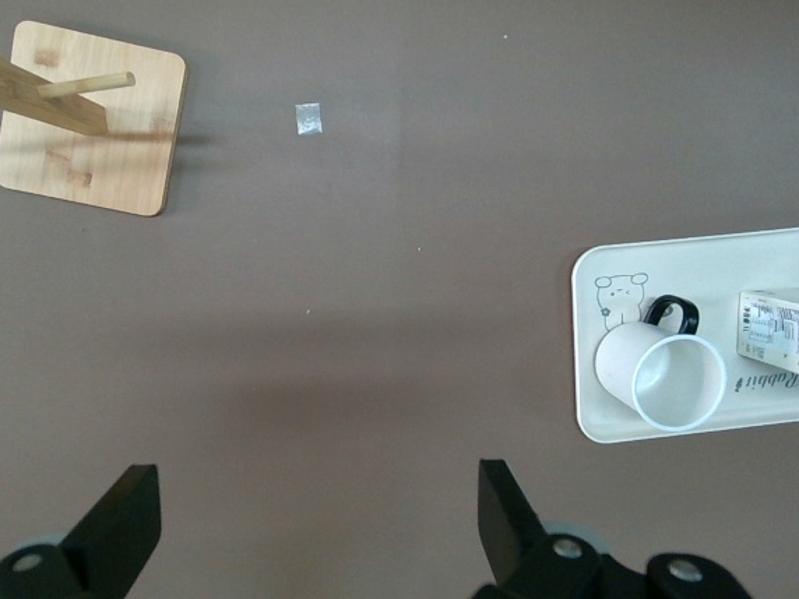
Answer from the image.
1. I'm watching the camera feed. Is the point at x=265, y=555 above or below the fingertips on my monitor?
Below
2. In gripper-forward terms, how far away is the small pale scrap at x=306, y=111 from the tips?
0.391 metres
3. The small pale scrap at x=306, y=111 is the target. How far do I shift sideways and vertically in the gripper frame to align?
Left: 0.040 metres; up: 0.187 metres
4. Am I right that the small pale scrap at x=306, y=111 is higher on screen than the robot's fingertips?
Yes
